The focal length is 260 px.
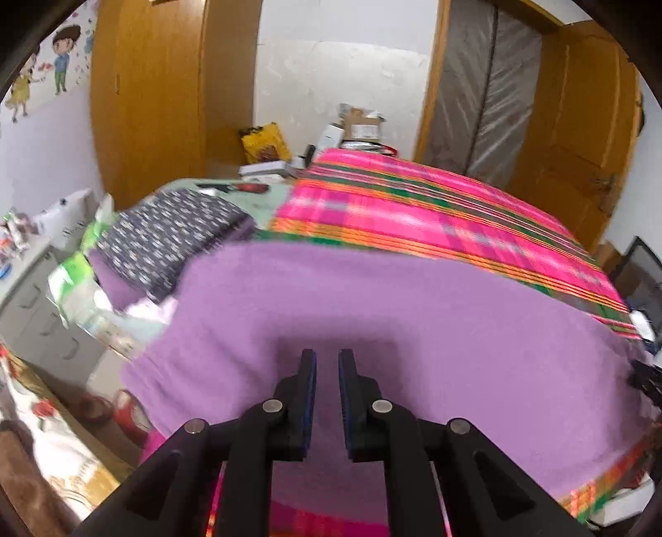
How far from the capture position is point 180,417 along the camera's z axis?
0.10 meters

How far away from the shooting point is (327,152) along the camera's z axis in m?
0.53

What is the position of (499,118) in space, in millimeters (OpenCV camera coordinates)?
(1171, -1163, 1132)

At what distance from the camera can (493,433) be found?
0.375ft

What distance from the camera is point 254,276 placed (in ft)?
0.59

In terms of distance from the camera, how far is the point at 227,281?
0.574 feet

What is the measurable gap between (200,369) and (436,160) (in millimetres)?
1793

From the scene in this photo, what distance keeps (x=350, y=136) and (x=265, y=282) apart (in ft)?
4.00

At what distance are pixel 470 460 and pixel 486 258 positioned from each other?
0.933 ft

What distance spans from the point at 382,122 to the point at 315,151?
40.7 centimetres

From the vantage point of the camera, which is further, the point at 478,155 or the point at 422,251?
the point at 478,155

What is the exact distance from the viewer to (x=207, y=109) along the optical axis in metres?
0.79

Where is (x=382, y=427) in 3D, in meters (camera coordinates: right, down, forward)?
(0.017, 0.043, 0.068)

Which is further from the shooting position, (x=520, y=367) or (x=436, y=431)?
(x=520, y=367)

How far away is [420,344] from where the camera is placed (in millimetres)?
157

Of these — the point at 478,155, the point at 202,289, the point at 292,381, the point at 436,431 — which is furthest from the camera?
the point at 478,155

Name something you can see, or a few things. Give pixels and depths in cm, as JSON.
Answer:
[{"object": "large purple cloth", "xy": [414, 314], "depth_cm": 17.2}]

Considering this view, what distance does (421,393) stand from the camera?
0.14 metres
